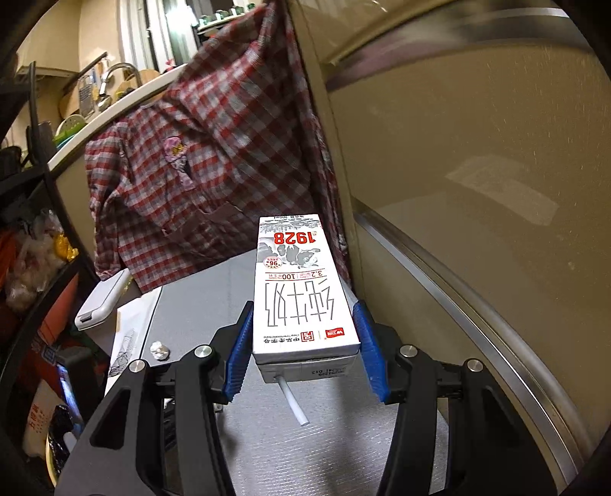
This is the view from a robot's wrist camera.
How far do you reckon the white printed milk carton at (302, 290) is from the spot at pixel (312, 296)?

0.6 cm

Please give distance of the spot at pixel (326, 85) from the spot at pixel (263, 178).
(A) 38.3 cm (B) 19.5 cm

(B)

How far is the spot at pixel (387, 100) from the spot at pixel (200, 408)?
(A) 14.0 cm (B) 7.1 cm (C) 19.7 cm (D) 10.0 cm

(C)

Please compute the straight-line distance between the spot at pixel (263, 446) and the spot at pixel (277, 345).
(A) 33.3 cm (B) 19.2 cm (C) 11.1 cm (D) 57.9 cm

(B)

How far off is the spot at pixel (263, 178) from whoever took this picture?
(A) 68.1 cm (B) 37.8 cm

(B)

Determine whether the white printed milk carton at (302, 290) is located at a distance greater than 9 cm from the camera.
(A) No (B) Yes

(B)

Which is closer to where the photo was taken from, the spot at pixel (312, 296) or the spot at pixel (387, 100)?
(A) the spot at pixel (387, 100) (B) the spot at pixel (312, 296)

(B)

Is the spot at pixel (277, 345) further away from the camera than the spot at pixel (200, 408)?
(A) No (B) Yes

(B)

